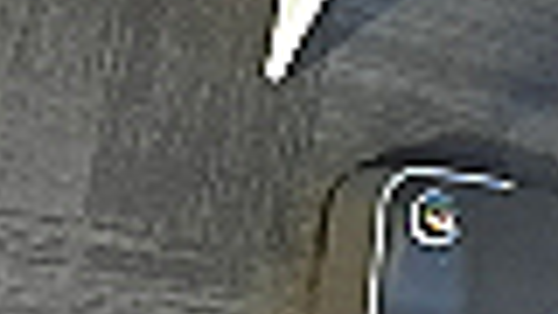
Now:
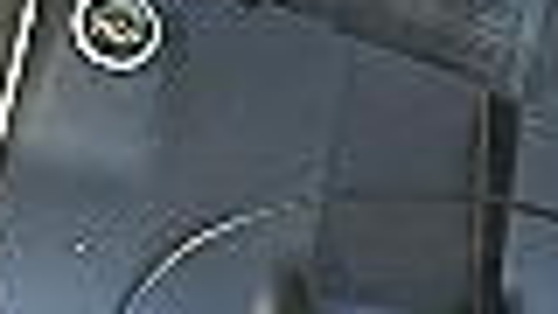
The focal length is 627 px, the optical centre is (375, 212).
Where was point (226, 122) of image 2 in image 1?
[505, 274]
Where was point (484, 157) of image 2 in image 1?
out of view
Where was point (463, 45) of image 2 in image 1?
out of view
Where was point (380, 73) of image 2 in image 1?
out of view
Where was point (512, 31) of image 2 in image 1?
out of view
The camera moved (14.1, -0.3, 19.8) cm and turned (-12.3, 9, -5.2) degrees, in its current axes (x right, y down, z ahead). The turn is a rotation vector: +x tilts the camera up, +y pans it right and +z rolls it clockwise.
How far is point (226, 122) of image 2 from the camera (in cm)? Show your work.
Match in image 1: (505, 274)
Lens distortion: small
Corrected for the turn = (505, 274) rotated by (12.3, -9, 5.2) degrees = (405, 146)
Shift in x = 405 - 226 = 179 px
Pixels from centre = 405 - 375 = 30 px
Depth = (focal length × move right - pixels from centre × move ahead) / shift = (627 × 14.1 - 30 × 19.8) / 179 = (8840.7 - 594) / 179 = 8246.7 / 179 = 46.1 cm
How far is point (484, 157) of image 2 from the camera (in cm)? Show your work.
Match in image 1: out of view, so can't triangulate
Estimated depth ≈ 62.3 cm
